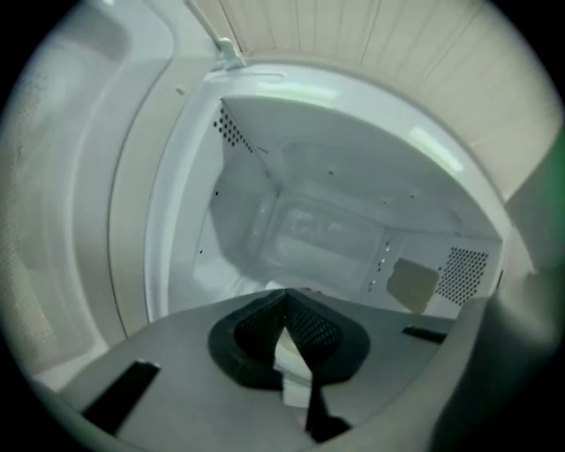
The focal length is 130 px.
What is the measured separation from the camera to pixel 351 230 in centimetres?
28.0

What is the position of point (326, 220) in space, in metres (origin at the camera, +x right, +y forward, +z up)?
(0.093, 0.284, 0.008)

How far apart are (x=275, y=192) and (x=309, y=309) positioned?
0.750 feet

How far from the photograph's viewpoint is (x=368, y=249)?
27.9 cm

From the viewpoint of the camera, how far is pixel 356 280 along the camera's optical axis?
28.8cm

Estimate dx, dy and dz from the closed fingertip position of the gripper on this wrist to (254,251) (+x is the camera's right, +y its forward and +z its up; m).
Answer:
(-0.069, 0.162, -0.004)

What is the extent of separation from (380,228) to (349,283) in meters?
0.15

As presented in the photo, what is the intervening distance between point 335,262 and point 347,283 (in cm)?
6.6

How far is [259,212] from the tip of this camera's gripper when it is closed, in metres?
0.16

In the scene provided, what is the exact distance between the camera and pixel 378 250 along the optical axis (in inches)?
10.82

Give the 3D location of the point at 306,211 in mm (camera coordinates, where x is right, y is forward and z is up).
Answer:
(50, 287, 27)

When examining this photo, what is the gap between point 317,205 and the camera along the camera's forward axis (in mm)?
283

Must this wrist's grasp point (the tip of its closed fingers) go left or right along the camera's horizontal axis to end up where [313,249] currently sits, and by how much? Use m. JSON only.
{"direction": "right", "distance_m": 0.059}

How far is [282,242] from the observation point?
297 mm

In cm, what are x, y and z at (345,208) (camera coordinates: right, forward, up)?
(12.8, 26.2, 3.2)

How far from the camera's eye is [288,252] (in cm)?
29.7

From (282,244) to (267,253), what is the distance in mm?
40

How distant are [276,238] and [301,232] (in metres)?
0.06

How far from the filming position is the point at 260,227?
265 mm

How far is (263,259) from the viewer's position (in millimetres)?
296

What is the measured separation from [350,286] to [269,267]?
0.664 feet
